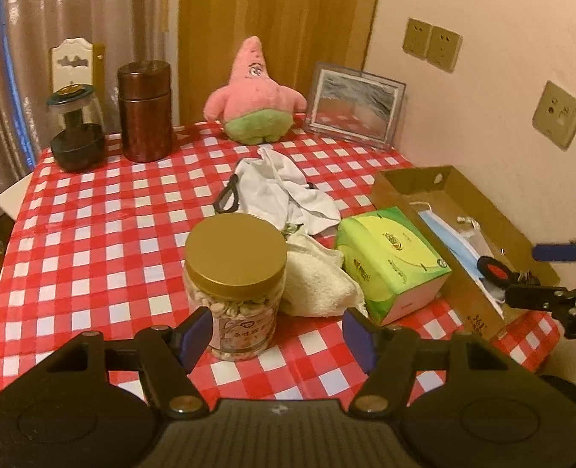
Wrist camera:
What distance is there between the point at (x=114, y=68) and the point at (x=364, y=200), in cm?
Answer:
About 133.0 centimeters.
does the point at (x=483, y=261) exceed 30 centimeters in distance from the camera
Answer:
Yes.
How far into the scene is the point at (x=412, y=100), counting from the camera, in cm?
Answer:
About 67.3 centimeters.
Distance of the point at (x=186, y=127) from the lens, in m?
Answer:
About 0.707 meters.
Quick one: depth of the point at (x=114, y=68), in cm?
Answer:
About 117.3 centimeters.
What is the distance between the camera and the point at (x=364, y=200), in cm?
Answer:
About 57.8 centimeters.
